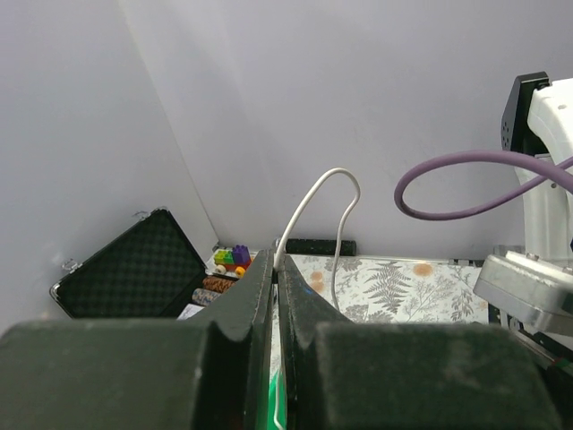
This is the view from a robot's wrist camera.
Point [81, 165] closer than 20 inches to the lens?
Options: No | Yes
No
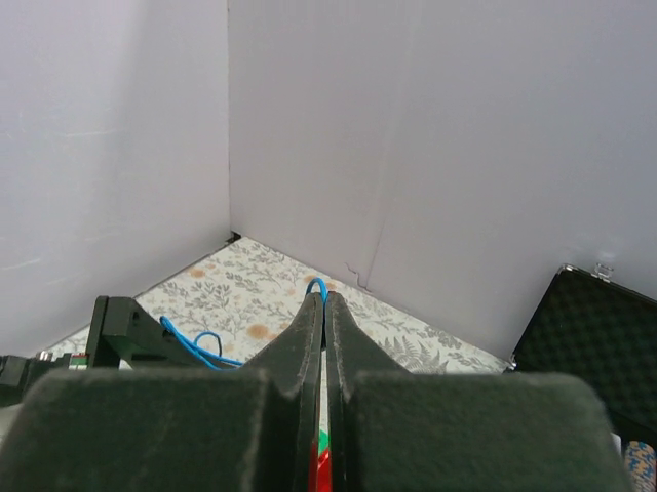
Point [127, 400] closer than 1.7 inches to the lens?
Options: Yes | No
Yes
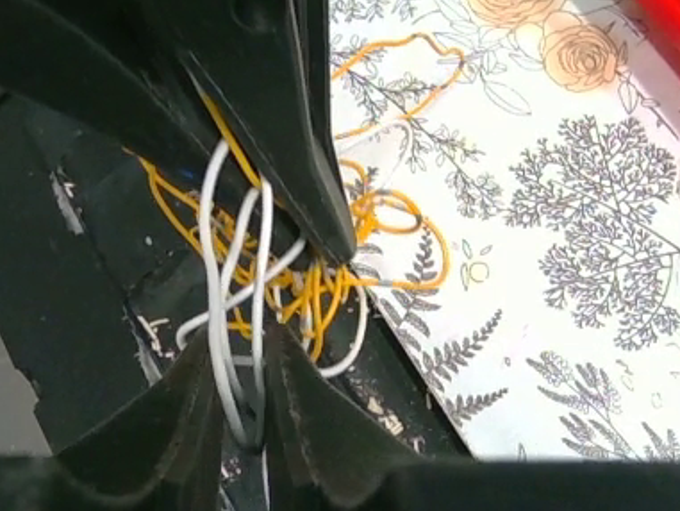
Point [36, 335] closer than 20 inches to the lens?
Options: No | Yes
Yes
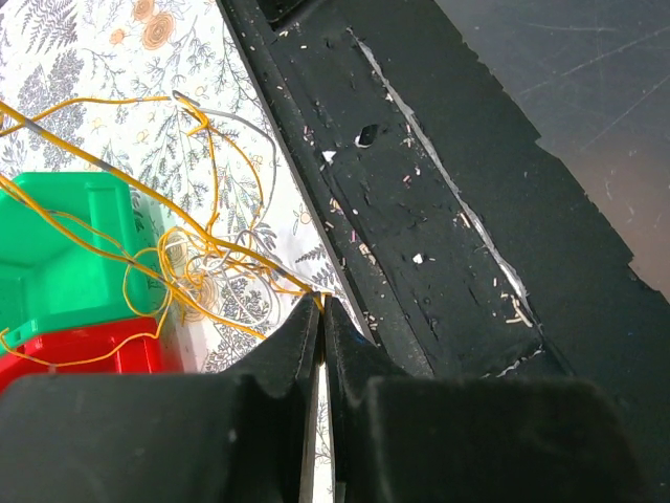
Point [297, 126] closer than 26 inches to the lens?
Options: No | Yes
Yes
